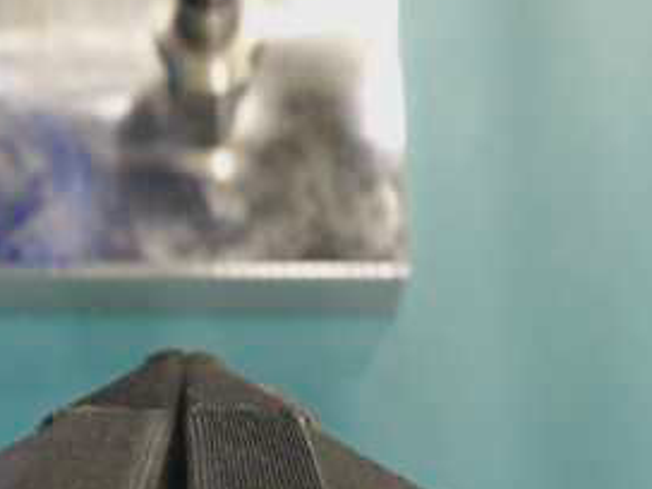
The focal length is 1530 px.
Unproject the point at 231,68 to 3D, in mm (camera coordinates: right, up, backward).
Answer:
(-21, 38, -335)

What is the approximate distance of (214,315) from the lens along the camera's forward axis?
0.354m

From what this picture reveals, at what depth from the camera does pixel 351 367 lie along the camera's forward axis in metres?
0.353

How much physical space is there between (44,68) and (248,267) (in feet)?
0.228

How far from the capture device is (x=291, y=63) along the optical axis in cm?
36.2

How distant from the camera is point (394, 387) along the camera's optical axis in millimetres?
352

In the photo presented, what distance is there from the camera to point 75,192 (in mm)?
344

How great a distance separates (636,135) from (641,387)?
6.7cm

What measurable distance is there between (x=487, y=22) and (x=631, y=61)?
0.122 feet

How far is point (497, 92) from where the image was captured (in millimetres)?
388

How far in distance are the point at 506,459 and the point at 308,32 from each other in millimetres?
110

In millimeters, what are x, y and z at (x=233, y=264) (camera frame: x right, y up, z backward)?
(-20, -4, -338)

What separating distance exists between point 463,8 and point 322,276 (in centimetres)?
9.7

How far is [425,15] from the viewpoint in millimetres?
397

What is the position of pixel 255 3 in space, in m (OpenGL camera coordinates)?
(-0.017, 0.058, -0.369)

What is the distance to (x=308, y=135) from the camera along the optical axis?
13.91 inches

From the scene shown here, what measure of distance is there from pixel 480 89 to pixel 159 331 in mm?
103

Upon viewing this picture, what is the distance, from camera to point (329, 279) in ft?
1.118
